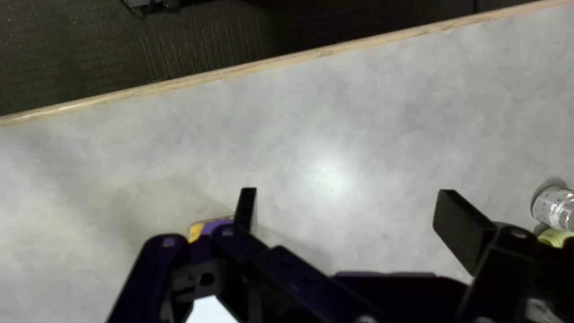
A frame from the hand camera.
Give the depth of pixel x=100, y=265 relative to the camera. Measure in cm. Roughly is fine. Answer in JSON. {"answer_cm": 51}
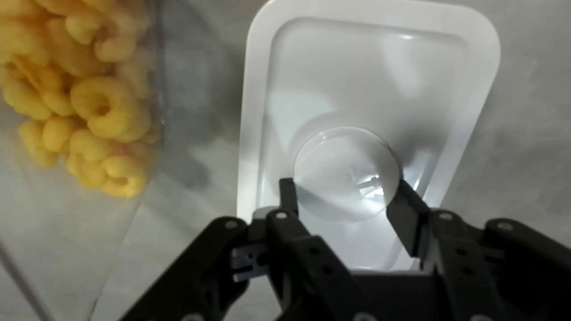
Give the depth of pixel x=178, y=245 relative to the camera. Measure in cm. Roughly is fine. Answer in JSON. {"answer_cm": 35}
